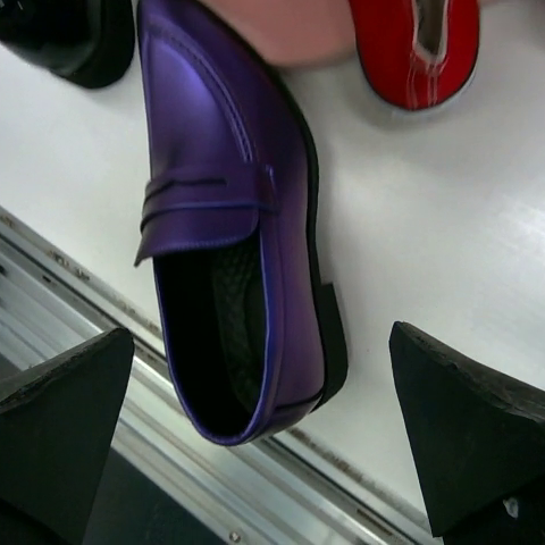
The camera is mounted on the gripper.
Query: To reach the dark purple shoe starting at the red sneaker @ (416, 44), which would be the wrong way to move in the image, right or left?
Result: Right
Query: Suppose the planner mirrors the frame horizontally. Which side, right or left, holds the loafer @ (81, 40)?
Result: Right
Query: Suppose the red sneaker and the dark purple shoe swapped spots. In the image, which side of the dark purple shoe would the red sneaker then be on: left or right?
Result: Left
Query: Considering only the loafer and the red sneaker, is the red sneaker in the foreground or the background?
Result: The foreground
